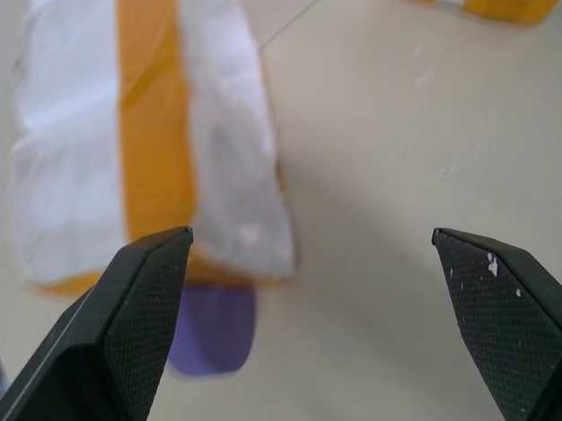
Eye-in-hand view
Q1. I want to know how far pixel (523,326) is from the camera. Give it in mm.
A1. 65 mm

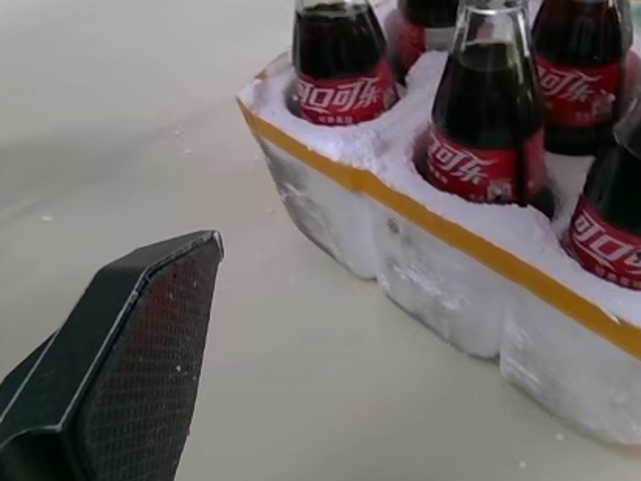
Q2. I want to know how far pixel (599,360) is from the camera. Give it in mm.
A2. 218 mm

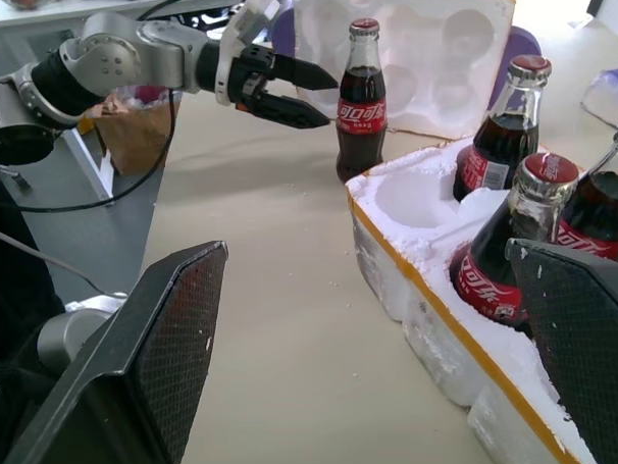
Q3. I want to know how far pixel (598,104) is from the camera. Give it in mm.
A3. 541 mm

